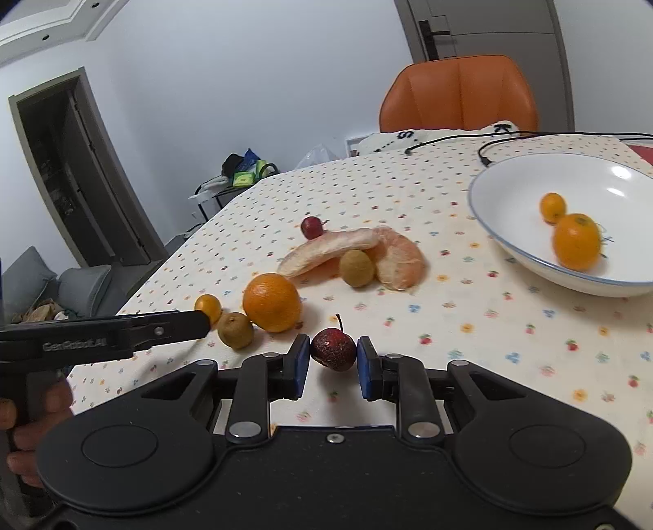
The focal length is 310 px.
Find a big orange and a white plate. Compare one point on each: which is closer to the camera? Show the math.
Big orange: pixel (270, 301), depth ≈ 19.0 cm
White plate: pixel (506, 206), depth ≈ 22.4 cm
Compare the depths: 19.0 < 22.4
Answer: big orange
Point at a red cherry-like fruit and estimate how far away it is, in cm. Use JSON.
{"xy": [311, 225], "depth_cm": 29.6}
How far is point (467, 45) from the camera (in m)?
1.126
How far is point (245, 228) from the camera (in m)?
0.394
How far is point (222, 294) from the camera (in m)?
0.274
